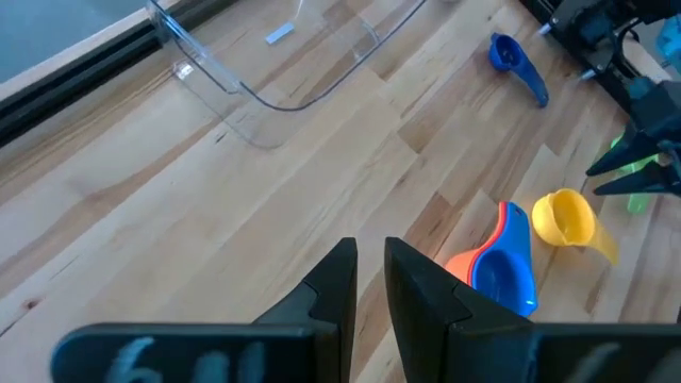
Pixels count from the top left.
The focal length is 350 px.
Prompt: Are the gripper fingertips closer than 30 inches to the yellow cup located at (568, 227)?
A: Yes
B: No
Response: A

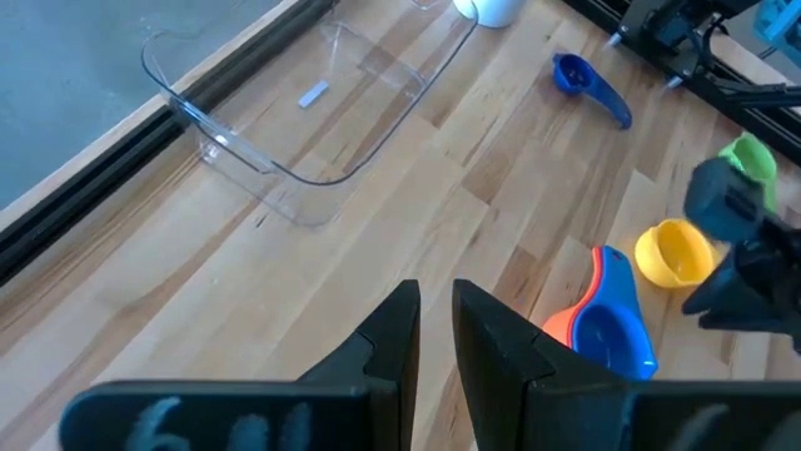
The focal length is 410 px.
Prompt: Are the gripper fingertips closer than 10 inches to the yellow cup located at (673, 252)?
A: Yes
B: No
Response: B

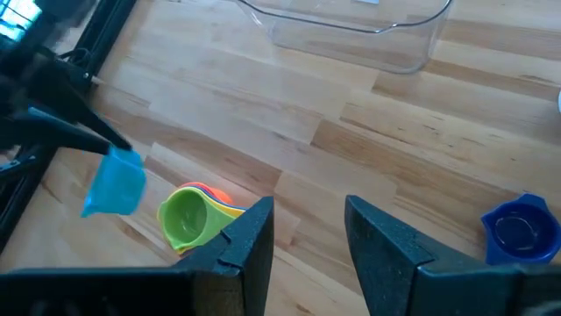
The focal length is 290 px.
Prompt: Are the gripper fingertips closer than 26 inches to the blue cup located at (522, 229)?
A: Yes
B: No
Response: A

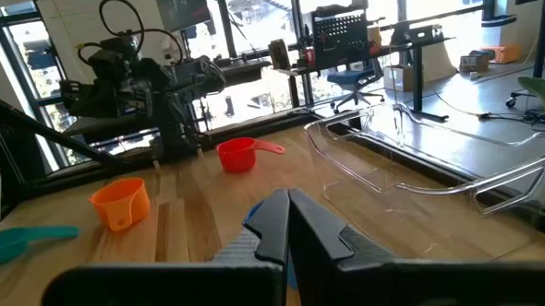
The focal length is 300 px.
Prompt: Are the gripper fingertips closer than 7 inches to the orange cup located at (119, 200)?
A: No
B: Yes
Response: A

